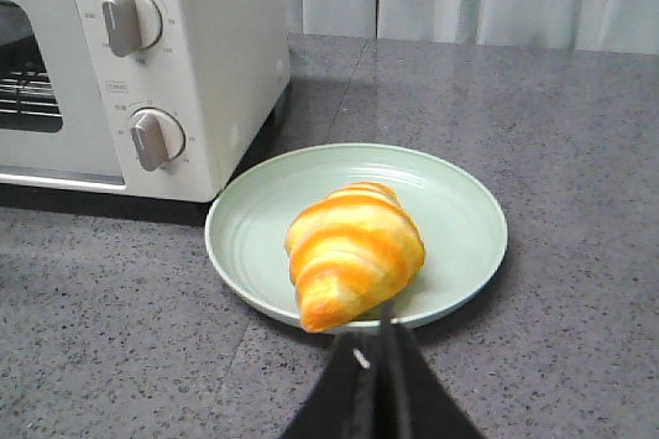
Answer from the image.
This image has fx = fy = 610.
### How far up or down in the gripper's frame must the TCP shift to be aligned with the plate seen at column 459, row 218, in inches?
The up/down move of the end effector in its own frame that lines it up with the plate seen at column 459, row 218 is 3.4in down.

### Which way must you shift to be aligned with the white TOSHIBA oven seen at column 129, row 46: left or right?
Left, no doubt.

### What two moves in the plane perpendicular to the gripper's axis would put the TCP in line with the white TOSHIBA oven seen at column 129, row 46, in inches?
Move the gripper 5.3in to the left and 1.5in up.

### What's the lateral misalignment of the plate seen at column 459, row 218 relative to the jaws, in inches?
My estimate is 2.5in to the right.

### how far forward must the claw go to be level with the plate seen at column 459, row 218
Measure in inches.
12.0in from the fingertips.

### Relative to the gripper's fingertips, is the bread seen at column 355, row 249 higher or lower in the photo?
In the photo, the bread seen at column 355, row 249 appears higher than the gripper's fingertips.

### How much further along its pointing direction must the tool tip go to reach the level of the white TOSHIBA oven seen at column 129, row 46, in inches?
Roughly 9.9in ahead of the tips.

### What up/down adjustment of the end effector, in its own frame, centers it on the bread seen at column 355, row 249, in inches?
The TCP, moving up or down in the end effector's frame to center on the bread seen at column 355, row 249, needs to go 2.5in down.

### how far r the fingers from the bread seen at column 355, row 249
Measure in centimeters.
I'd put it at 21.1cm.

